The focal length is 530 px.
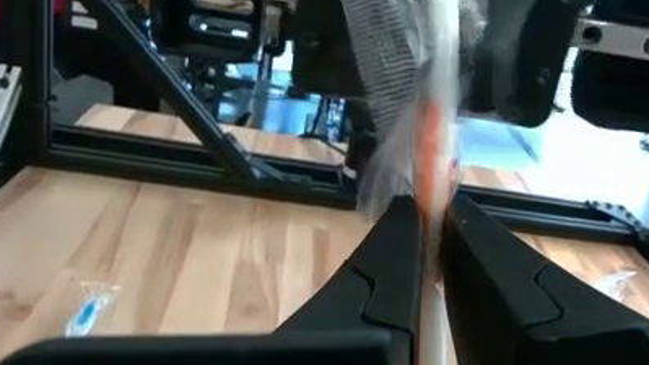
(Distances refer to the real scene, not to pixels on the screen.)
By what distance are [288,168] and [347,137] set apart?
0.08 meters

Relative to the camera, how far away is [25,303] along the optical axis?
423mm

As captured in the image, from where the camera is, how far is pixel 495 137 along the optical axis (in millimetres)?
3104

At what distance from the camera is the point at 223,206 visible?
1.909 ft

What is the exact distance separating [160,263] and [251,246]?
0.08 m

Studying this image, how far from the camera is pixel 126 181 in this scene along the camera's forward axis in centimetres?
59.0

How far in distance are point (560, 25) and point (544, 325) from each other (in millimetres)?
109

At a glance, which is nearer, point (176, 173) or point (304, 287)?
point (304, 287)

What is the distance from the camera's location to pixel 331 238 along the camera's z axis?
0.56 metres

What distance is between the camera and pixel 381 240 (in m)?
0.08

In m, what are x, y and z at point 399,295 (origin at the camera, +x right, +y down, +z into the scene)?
(0.009, 0.014, 0.067)

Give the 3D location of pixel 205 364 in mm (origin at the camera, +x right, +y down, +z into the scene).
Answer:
(-7, 11, 36)

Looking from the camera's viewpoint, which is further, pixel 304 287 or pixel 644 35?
pixel 304 287

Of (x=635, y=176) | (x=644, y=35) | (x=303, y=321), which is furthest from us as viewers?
(x=635, y=176)

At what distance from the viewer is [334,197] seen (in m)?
0.61

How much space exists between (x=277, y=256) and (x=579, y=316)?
470mm

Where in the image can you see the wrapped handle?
(425, 178)

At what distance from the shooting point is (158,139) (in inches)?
25.23
